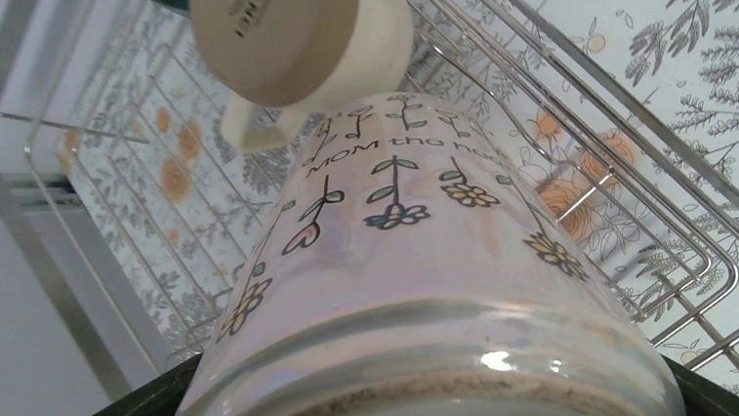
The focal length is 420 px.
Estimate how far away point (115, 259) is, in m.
0.442
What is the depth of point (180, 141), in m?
0.371
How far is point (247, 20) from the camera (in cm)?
19.1
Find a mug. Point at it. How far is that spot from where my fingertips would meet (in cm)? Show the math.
Where the fingertips would meet: pixel (423, 373), depth: about 9.5 cm
Mug: pixel (306, 48), depth: about 18.1 cm
Ahead = object depth - fingertip depth = 18.1 - 9.5 = 8.6 cm
Right of the fingertips: about -4.9 cm
Down from the fingertips: about -10.9 cm
Distance = sqrt(ahead^2 + right^2 + down^2) = sqrt(8.6^2 + (-4.9)^2 + (-10.9)^2) = 14.7 cm
